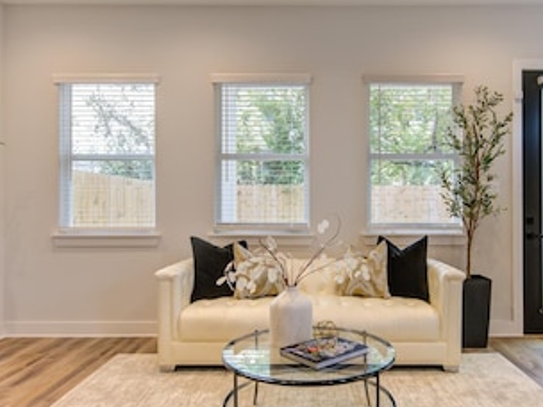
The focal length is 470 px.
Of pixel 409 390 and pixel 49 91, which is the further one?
pixel 49 91

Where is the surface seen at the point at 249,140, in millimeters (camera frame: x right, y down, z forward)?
(-185, -586, 4364)

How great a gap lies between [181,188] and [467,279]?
2609mm

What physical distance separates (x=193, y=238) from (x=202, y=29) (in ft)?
6.29

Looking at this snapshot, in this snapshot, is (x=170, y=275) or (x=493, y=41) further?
(x=493, y=41)

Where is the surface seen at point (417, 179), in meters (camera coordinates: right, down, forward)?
(1.35, -0.22, 4.24)

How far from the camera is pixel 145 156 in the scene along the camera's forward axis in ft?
14.5

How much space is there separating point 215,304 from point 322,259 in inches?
41.9

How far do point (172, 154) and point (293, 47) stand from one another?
1.47 m

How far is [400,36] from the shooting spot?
4.21 meters

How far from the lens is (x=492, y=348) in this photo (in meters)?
3.75

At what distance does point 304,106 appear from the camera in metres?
4.31

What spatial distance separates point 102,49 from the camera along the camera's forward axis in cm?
441

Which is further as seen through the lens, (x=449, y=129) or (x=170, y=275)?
(x=449, y=129)

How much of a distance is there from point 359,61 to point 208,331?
2671mm

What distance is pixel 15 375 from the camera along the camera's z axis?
3431mm

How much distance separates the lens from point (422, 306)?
3.36 m

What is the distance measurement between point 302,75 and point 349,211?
1.30 metres

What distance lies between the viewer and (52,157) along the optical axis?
14.6 ft

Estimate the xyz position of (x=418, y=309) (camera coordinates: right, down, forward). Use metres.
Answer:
(1.06, 0.75, 3.28)

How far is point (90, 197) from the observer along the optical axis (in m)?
4.48
